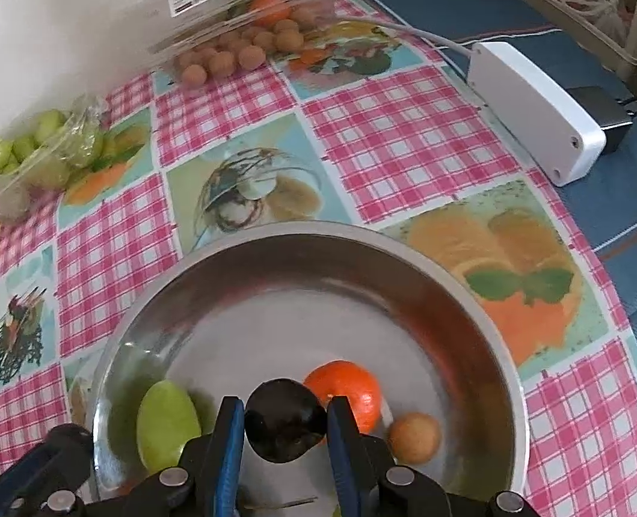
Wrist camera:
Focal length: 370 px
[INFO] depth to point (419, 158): 23.9cm
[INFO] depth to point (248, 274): 20.7cm
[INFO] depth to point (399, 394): 17.7cm
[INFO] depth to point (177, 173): 27.3cm
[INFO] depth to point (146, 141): 30.1cm
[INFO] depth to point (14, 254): 28.6cm
